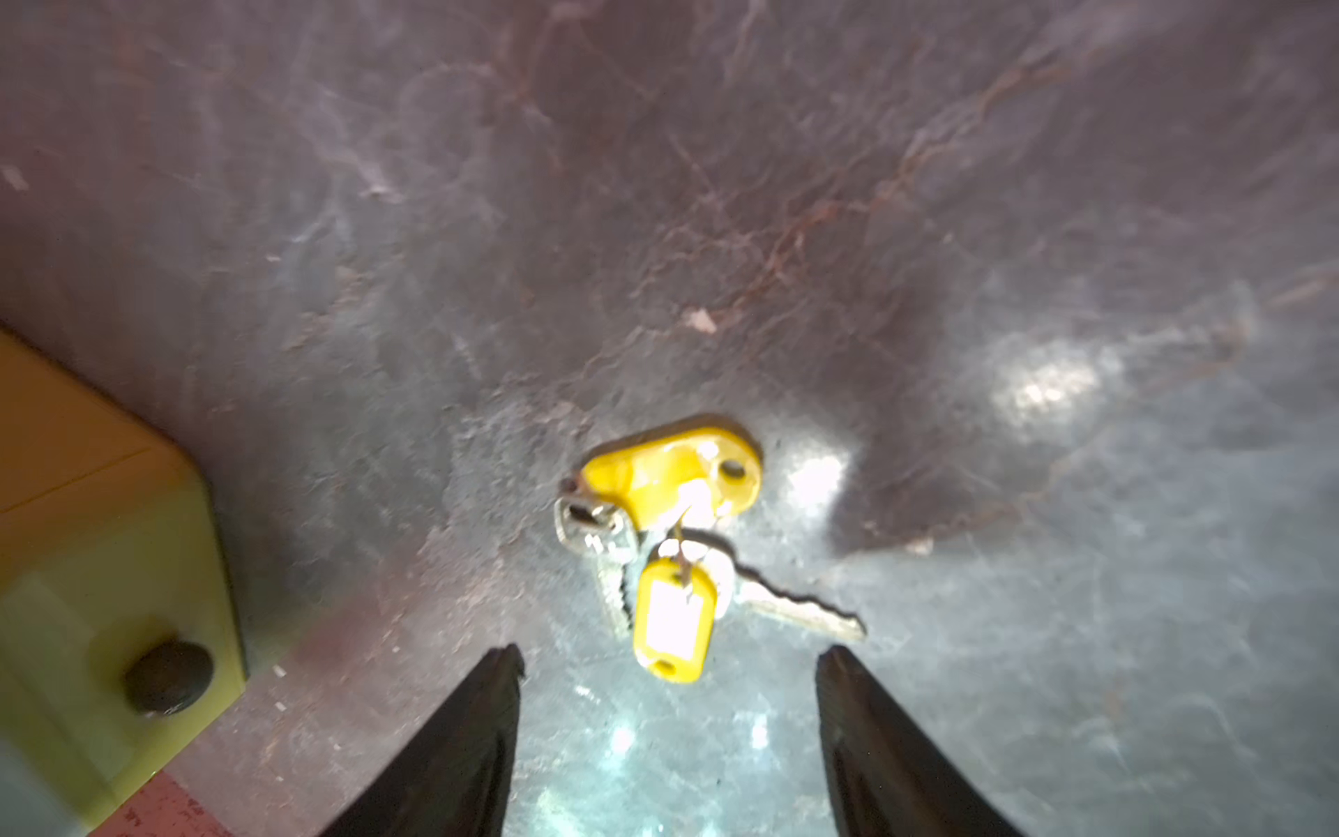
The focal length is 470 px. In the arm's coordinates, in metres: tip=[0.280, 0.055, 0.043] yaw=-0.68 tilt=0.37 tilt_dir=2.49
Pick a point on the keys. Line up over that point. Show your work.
Keys: pixel (670, 565)
Going straight down, the gripper lands at: (708, 564)
Gap right in the image ≈ -0.009 m
Gap up in the image ≈ -0.001 m
Image right, in the arm's axes = (cos(yaw), sin(yaw)) = (cos(-0.68), sin(-0.68)) = (0.778, -0.629)
Image up, in the arm's axes = (-sin(yaw), cos(yaw)) = (0.629, 0.778)
Move = gap right × image right + gap up × image up = -0.009 × (0.778, -0.629) + (-0.001) × (0.629, 0.778) = (-0.008, 0.005) m
Target = tip + move = (0.280, 0.055) + (-0.008, 0.005) = (0.272, 0.060) m
Length of the move = √((-0.008)² + 0.005²) = 0.009 m
Lined up to begin with (within 0.02 m)? 0.009 < 0.02, so yes
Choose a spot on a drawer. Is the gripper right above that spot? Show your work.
Drawer: pixel (109, 508)
Going straight down, the gripper lands at: (708, 564)
Gap right in the image ≈ -0.215 m
Gap up in the image ≈ -0.019 m (measured parallel to the ground, though from here the point appears above the landing spot)
Image right, in the arm's axes = (cos(yaw), sin(yaw)) = (cos(-0.68), sin(-0.68)) = (0.778, -0.629)
Image up, in the arm's axes = (-sin(yaw), cos(yaw)) = (0.629, 0.778)
Move = gap right × image right + gap up × image up = -0.215 × (0.778, -0.629) + (-0.019) × (0.629, 0.778) = (-0.179, 0.120) m
Target = tip + move = (0.280, 0.055) + (-0.179, 0.120) = (0.101, 0.175) m
Length of the move = √((-0.179)² + 0.120²) = 0.216 m
Lined up (within 0.02 m)? 0.216 ≥ 0.02, so no
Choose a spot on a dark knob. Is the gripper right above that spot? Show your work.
Dark knob: pixel (168, 678)
Going straight down, the gripper lands at: (708, 564)
Gap right in the image ≈ -0.230 m
Gap up in the image ≈ -0.105 m
Image right, in the arm's axes = (cos(yaw), sin(yaw)) = (cos(-0.68), sin(-0.68)) = (0.778, -0.629)
Image up, in the arm's axes = (-sin(yaw), cos(yaw)) = (0.629, 0.778)
Move = gap right × image right + gap up × image up = -0.230 × (0.778, -0.629) + (-0.105) × (0.629, 0.778) = (-0.245, 0.063) m
Target = tip + move = (0.280, 0.055) + (-0.245, 0.063) = (0.035, 0.118) m
Length of the move = √((-0.245)² + 0.063²) = 0.253 m
Lined up (within 0.02 m)? 0.253 ≥ 0.02, so no
